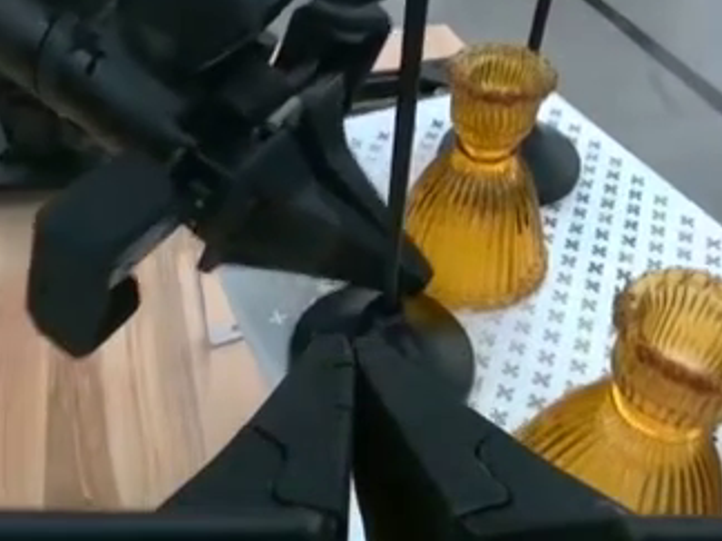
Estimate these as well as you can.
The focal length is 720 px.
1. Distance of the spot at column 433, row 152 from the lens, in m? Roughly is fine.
roughly 0.37 meters
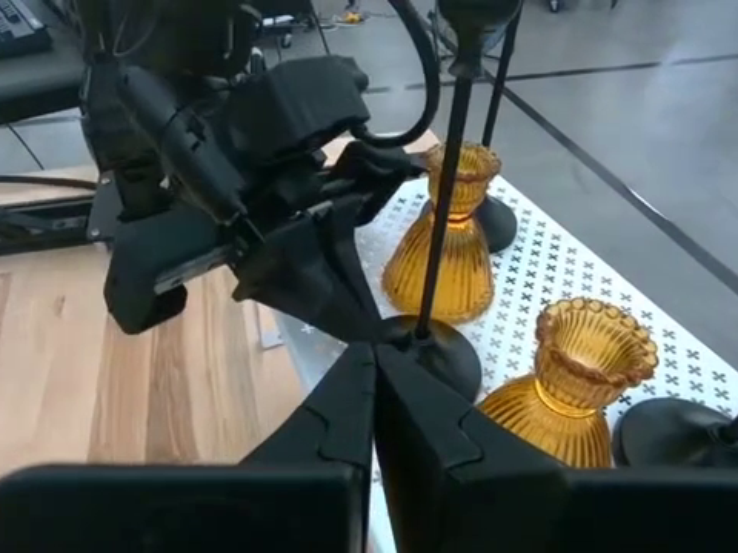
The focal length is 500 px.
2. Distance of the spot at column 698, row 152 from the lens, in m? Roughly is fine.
roughly 2.64 meters
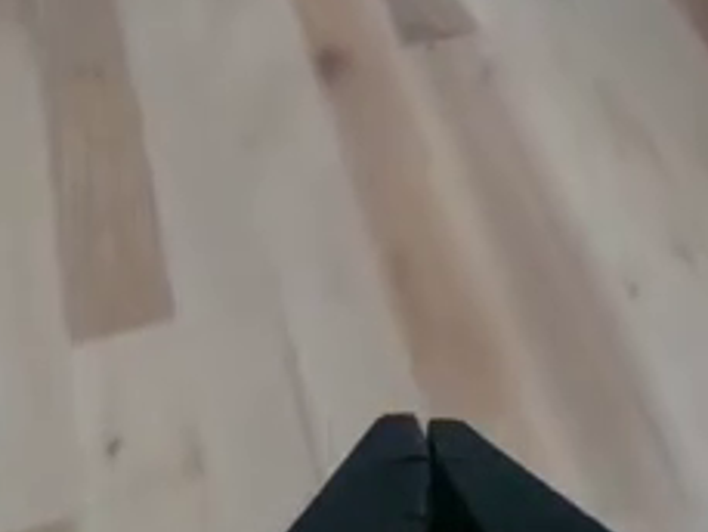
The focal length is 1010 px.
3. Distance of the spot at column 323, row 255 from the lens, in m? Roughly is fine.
roughly 0.43 meters
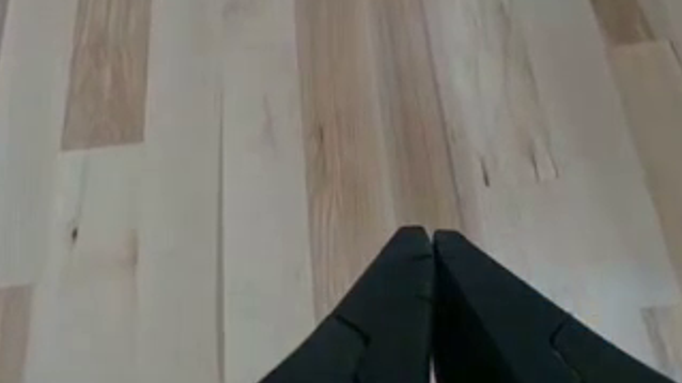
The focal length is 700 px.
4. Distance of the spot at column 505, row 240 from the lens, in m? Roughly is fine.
roughly 0.35 meters
